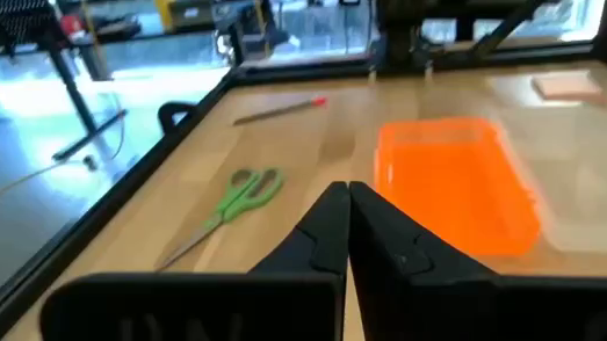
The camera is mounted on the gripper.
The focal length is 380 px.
Does the orange lid lie on the left-hand or right-hand side of the gripper? Reply in plain English. To grasp the orange lid, the jaws have to slide right.
What direction, left or right, puts the gripper in line with the green-handled scissors? Reply in plain English. From the hand's current position, the green-handled scissors are to the left.
remaining end effector advance to the orange lid? Reply in plain English. Moving straight along its axis, the tool tip reaches the level of the orange lid after 298 millimeters.
Estimate how much forward motion is left before the fingertips draw level with the green-handled scissors. Reply in plain English. Along the tool axis, the green-handled scissors sit beyond the tool tip by 326 millimeters.
